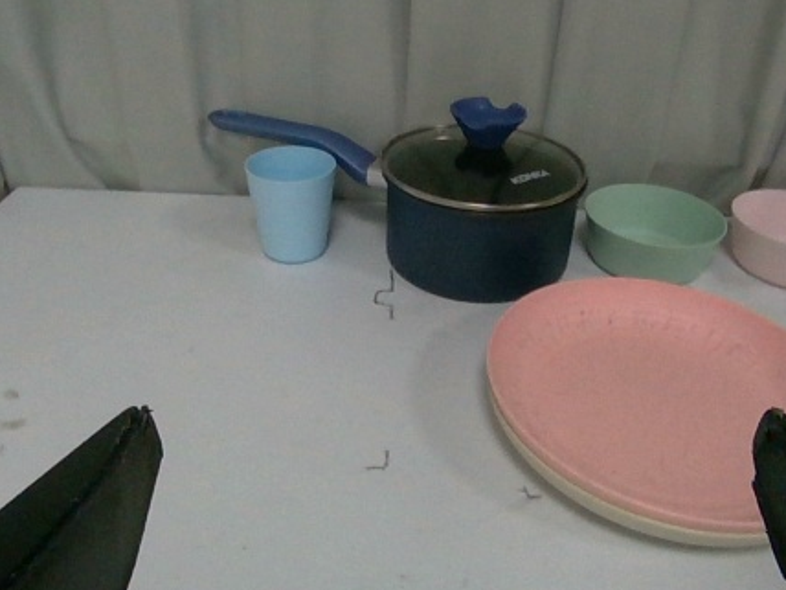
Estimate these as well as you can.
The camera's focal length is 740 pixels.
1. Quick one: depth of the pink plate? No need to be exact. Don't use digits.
nineteen inches
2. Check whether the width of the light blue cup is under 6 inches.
yes
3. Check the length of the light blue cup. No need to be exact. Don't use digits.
four inches
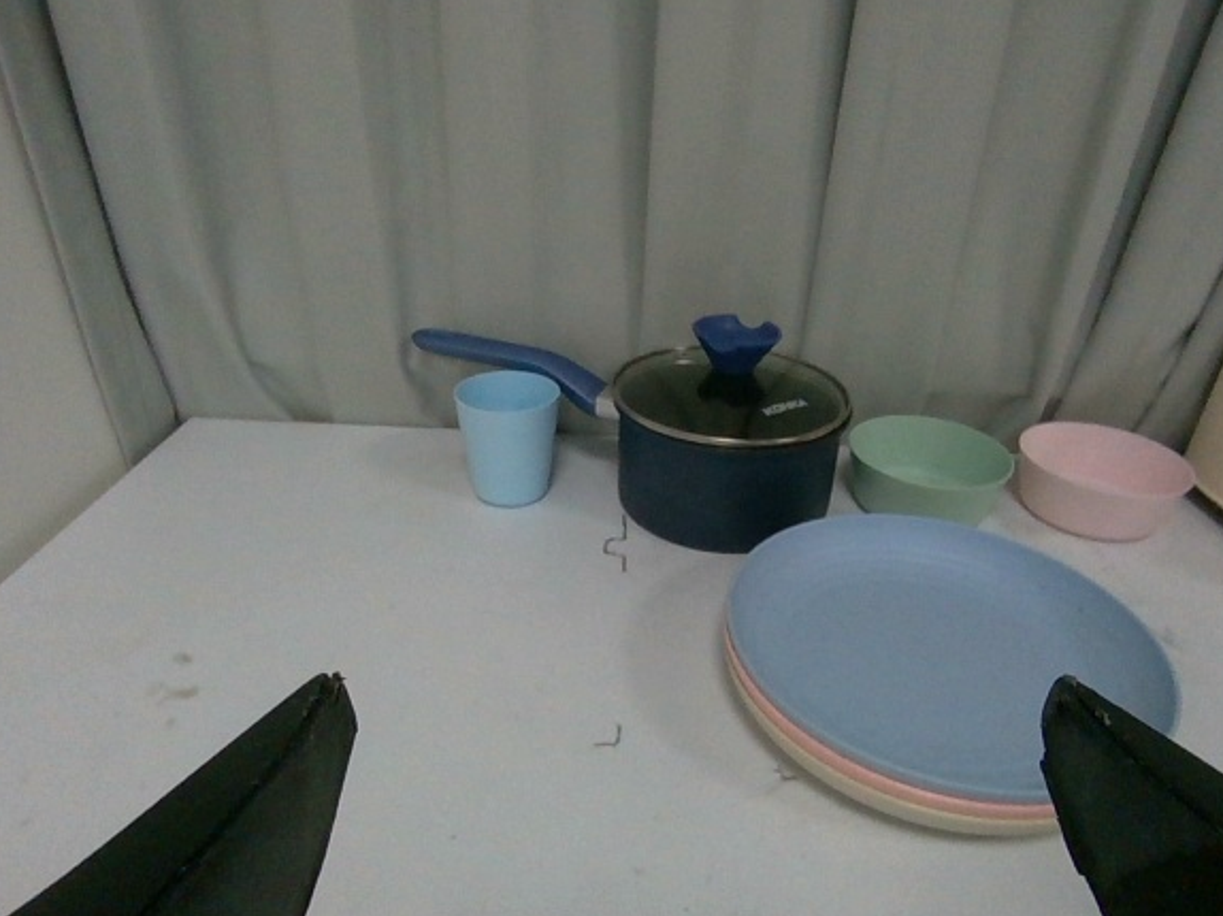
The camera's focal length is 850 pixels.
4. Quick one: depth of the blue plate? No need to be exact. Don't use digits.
nineteen inches
